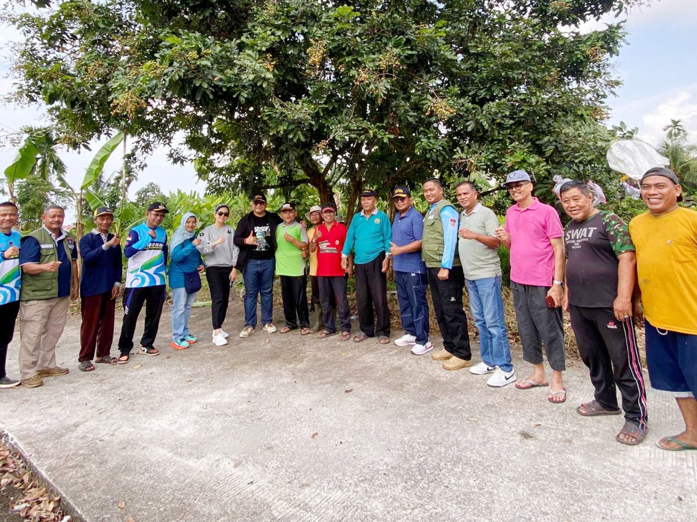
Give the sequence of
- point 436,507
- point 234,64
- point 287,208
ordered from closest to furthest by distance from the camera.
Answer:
point 436,507 → point 234,64 → point 287,208

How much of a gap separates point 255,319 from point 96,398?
2.27 m

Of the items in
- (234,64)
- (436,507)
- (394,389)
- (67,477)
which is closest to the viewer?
(436,507)

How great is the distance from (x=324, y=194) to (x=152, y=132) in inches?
120

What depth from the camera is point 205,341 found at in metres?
5.61

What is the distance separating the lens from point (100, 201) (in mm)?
7191

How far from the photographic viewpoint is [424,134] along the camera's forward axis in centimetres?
514

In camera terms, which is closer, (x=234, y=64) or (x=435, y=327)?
(x=234, y=64)

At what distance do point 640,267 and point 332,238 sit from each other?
3494 mm

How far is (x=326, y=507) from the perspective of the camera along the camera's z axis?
7.21 feet

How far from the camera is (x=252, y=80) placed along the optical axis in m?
4.57

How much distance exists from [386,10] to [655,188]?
4371mm

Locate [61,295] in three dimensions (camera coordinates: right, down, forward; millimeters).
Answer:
(-2826, 343, 4267)

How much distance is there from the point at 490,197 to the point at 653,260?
5.11m

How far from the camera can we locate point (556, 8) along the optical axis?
570 centimetres

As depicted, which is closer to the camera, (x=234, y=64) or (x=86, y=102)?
(x=234, y=64)

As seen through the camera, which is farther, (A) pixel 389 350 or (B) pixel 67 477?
(A) pixel 389 350

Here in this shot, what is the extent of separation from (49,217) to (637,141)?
5977 mm

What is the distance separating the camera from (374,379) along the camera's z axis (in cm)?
394

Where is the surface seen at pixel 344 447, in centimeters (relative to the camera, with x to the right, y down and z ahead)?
(-2, 122, 277)

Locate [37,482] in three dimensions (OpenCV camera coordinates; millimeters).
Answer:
(-1925, 1375, 2687)

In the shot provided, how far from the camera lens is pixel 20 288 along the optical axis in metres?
4.03

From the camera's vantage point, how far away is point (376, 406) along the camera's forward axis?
337 centimetres
